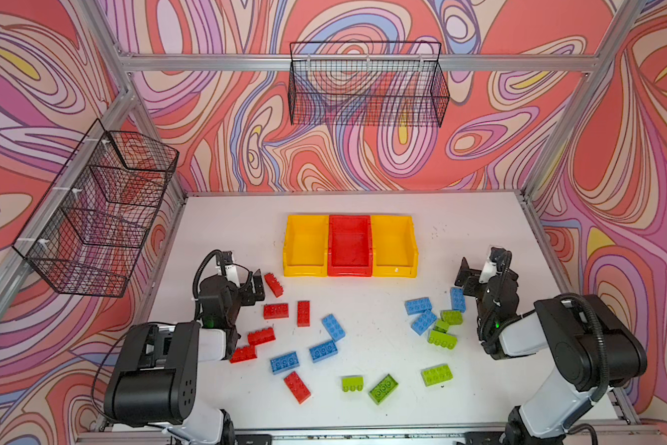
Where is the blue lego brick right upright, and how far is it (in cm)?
(457, 296), 97.1 cm
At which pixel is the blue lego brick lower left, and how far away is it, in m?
(288, 361), 0.857 m
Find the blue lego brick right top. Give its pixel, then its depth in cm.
(414, 305), 95.1 cm
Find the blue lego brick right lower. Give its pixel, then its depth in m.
(421, 322), 0.923 m
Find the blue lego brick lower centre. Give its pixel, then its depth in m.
(325, 350), 0.872 m
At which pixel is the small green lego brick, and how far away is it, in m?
(449, 316), 0.935 m
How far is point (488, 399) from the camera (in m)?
0.820
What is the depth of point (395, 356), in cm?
88.7
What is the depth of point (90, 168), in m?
0.769
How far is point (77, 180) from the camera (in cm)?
73.3
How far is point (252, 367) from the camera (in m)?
0.862
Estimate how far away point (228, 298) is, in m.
0.752
